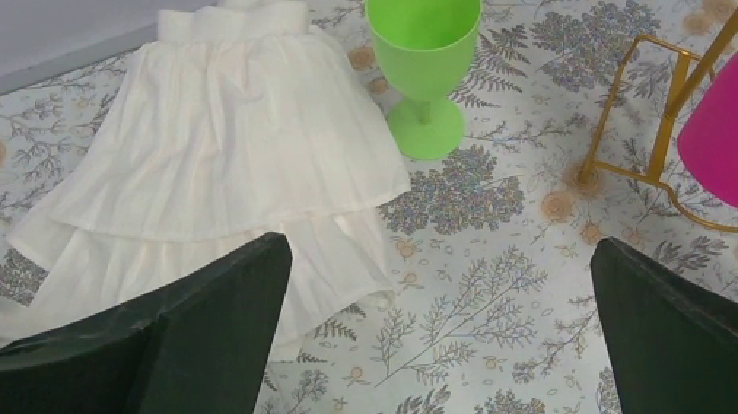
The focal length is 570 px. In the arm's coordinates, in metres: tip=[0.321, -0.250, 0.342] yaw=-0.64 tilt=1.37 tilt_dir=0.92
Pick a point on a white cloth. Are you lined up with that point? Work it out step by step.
White cloth: pixel (242, 133)
Spot straight below the gripper: (413, 402)
Offset right in the image ≈ -0.150 m
Offset up in the image ≈ 0.204 m
Image right, in the arm's axes = (cos(yaw), sin(yaw)) = (cos(-0.64), sin(-0.64)) = (0.802, -0.597)
Image up, in the arm's axes = (-sin(yaw), cos(yaw)) = (0.597, 0.802)
Move = offset right × image right + offset up × image up = -0.150 × (0.802, -0.597) + 0.204 × (0.597, 0.802) = (0.001, 0.253) m
New position = tip + move = (0.321, -0.250) + (0.001, 0.253) = (0.322, 0.003) m
Distance to move = √(0.001² + 0.253²) = 0.253 m
Lined up (within 0.02 m)? 0.253 ≥ 0.02, so no
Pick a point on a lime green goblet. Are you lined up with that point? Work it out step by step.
Lime green goblet: pixel (423, 6)
Spot straight below the gripper: (413, 402)
Offset right in the image ≈ -0.003 m
Offset up in the image ≈ 0.276 m
Image right, in the arm's axes = (cos(yaw), sin(yaw)) = (cos(-0.64), sin(-0.64)) = (0.802, -0.597)
Image up, in the arm's axes = (-sin(yaw), cos(yaw)) = (0.597, 0.802)
Move = offset right × image right + offset up × image up = -0.003 × (0.802, -0.597) + 0.276 × (0.597, 0.802) = (0.162, 0.223) m
New position = tip + move = (0.321, -0.250) + (0.162, 0.223) = (0.483, -0.027) m
Distance to move = √(0.162² + 0.223²) = 0.276 m
Lined up (within 0.02 m)? 0.276 ≥ 0.02, so no
